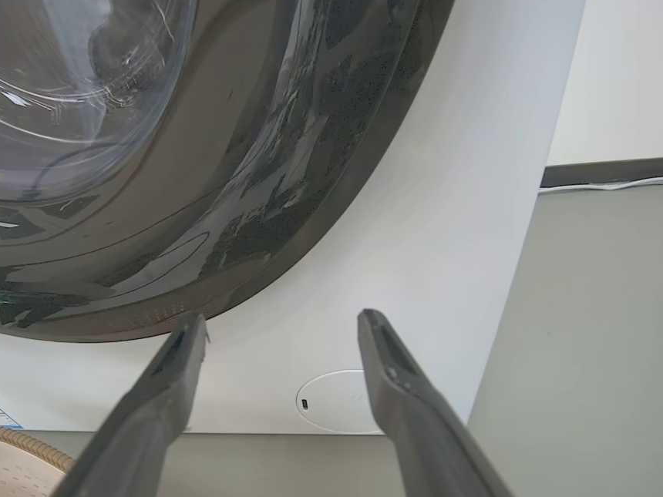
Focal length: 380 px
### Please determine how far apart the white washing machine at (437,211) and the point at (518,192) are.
around 39 mm

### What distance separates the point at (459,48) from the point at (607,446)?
around 434 mm

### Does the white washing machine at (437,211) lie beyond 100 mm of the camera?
yes

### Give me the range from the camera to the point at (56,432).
around 409 mm

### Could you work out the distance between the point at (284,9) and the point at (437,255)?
around 154 mm

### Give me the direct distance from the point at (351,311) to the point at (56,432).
around 414 mm

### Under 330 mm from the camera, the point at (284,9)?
yes

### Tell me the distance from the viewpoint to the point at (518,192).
around 205 mm

